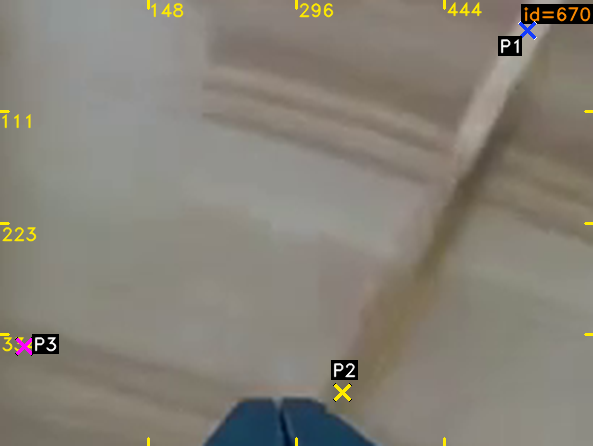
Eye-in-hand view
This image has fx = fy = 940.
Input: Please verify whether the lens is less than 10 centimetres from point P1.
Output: no
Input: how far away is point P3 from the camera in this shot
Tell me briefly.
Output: 20.3 centimetres or so.
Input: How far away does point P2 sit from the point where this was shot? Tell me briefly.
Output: Point P2 sits about 20.0 centimetres away.
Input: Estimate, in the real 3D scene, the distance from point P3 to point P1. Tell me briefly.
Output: Close to 12.3 centimetres.
